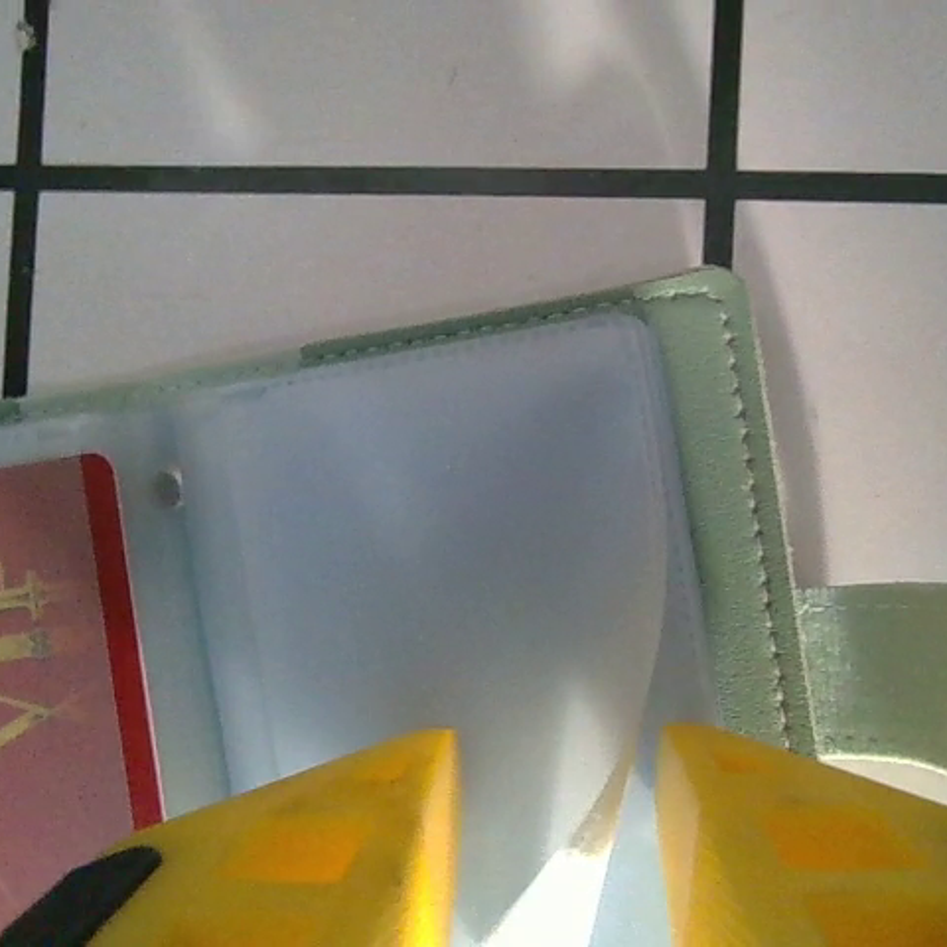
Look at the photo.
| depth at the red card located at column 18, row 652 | 10 centimetres |
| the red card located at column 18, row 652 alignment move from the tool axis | left by 7 centimetres, then up by 1 centimetre |
